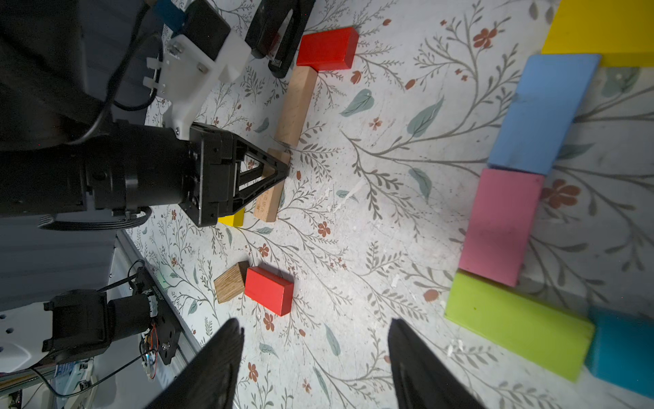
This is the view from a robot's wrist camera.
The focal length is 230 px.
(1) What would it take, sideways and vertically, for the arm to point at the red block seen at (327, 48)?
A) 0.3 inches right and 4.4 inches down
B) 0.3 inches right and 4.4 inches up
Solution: B
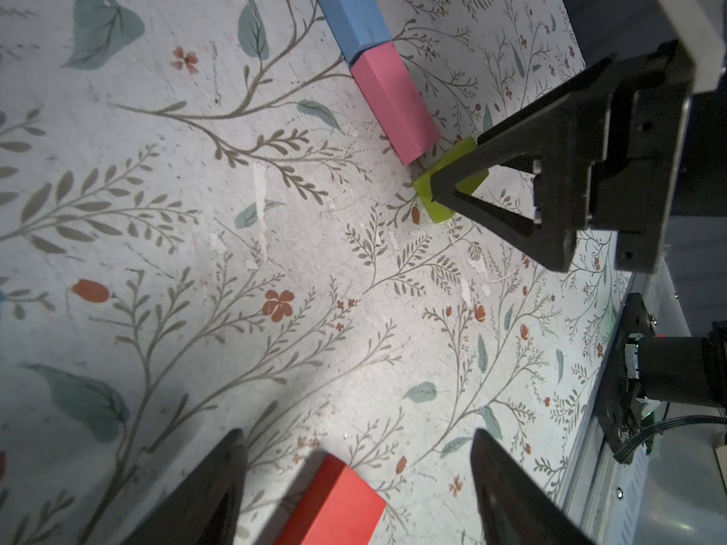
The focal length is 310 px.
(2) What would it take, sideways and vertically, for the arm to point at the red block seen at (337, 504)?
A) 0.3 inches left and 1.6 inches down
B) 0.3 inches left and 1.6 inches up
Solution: A
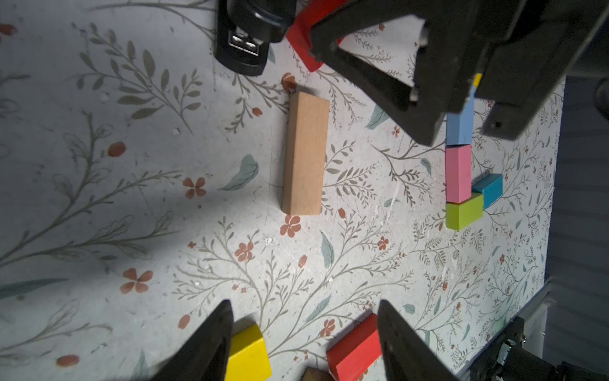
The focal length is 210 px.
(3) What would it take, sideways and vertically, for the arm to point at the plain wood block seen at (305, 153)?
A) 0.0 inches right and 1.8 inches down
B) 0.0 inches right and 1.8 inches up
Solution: B
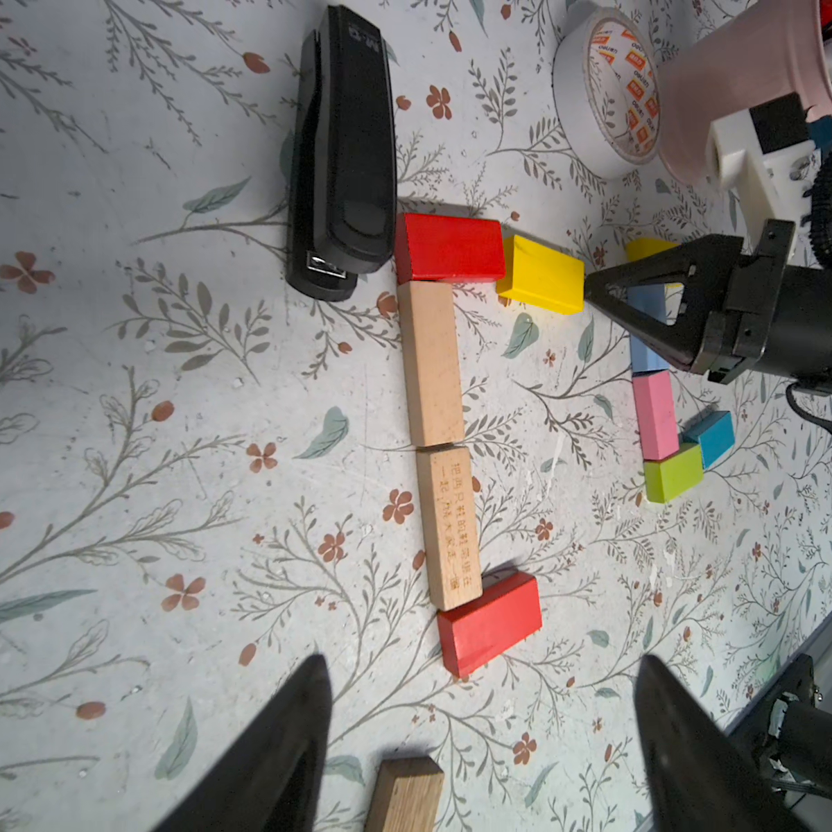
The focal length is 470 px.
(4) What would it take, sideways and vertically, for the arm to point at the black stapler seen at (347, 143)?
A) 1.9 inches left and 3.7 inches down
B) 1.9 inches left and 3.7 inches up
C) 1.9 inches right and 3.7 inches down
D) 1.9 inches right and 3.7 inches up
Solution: B
